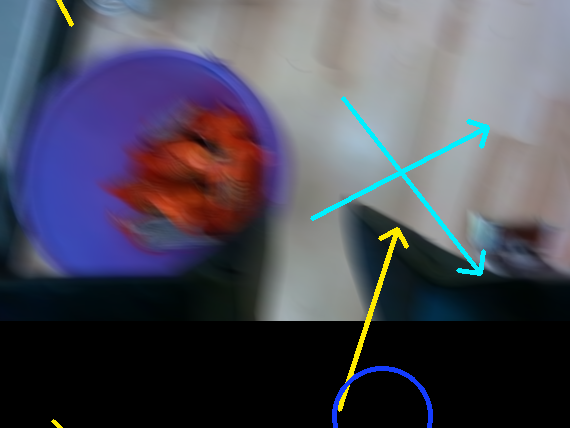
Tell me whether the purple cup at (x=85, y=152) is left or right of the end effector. Left
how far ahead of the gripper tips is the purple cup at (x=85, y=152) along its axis 8.6 cm
